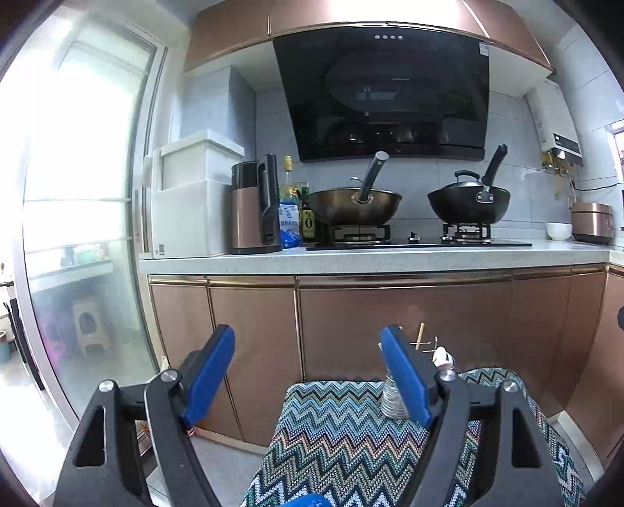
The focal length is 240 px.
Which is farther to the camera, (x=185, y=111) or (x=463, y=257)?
(x=185, y=111)

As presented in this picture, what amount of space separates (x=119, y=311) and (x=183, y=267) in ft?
1.633

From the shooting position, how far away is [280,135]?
1.090 metres

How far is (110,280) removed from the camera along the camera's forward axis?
72.8 cm

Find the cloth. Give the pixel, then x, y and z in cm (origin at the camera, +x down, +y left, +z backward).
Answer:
(343, 437), at (34.6, -6.9, -38.0)

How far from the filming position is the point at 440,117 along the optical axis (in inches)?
25.38

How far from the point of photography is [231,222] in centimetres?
65.3

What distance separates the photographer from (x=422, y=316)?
0.518 metres

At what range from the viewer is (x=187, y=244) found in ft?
2.050

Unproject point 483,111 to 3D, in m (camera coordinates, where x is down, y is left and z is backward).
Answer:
(-0.655, -0.757, -0.670)

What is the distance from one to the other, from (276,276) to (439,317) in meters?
0.414

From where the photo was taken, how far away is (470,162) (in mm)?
908

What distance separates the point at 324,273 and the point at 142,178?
696 millimetres

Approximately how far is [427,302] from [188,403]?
1.806ft

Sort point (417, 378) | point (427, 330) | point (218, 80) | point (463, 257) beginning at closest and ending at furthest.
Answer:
point (417, 378), point (463, 257), point (427, 330), point (218, 80)

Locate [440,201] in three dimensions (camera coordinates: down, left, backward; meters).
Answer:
(-0.202, -0.434, -0.686)

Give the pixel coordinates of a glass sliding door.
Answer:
(78, 234)

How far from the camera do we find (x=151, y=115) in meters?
0.779

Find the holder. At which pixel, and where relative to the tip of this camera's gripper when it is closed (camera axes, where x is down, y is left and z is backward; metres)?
[392, 398], offset (0.239, -0.169, -0.277)
